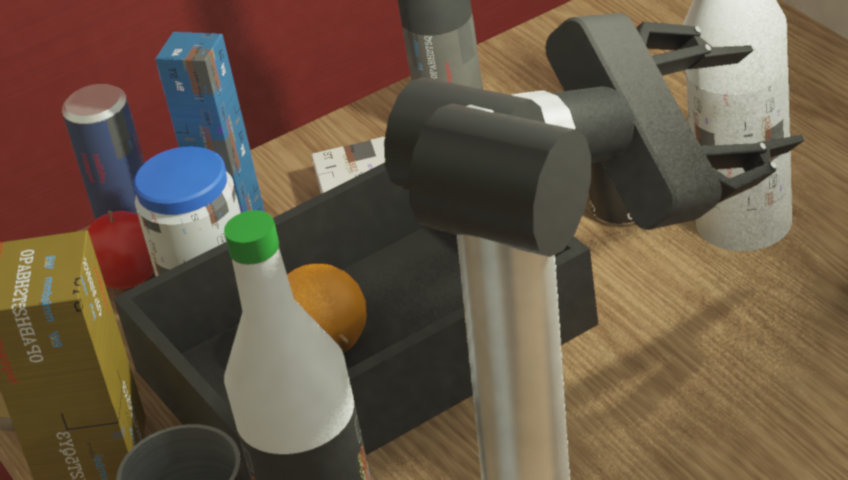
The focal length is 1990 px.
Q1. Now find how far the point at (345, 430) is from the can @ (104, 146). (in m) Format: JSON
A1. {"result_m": 0.46}

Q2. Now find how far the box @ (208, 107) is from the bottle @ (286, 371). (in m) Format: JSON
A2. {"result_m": 0.40}

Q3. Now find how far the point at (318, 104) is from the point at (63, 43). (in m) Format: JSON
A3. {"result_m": 0.31}

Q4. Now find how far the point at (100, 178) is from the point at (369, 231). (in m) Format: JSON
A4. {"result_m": 0.23}

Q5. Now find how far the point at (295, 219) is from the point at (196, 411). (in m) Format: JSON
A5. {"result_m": 0.19}

